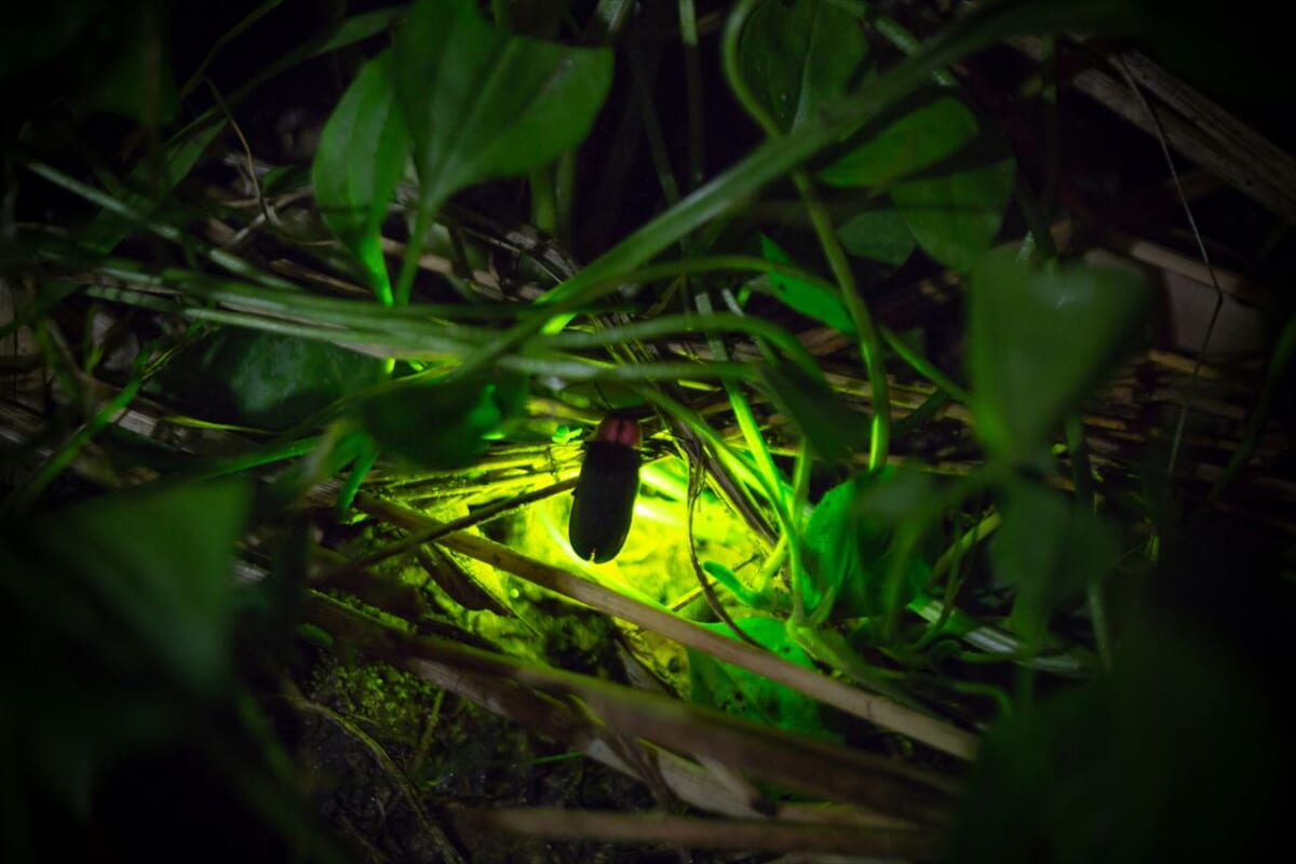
estimated 3D distance, the green leaf @ (363, 166) to the insect wing case @ (605, 491):
3.9 cm
the insect wing case @ (605, 491) observed depth:
9.3 cm
line length the point at (922, 11) to the point at (429, 725):
9.7 cm
the green leaf @ (363, 166) camera depth:
7.9 cm
the point at (1256, 733) or the point at (922, 11) in front:
the point at (1256, 733)
camera range to the point at (1272, 308):
10.4 cm
measured depth of the point at (429, 725):
9.7 cm
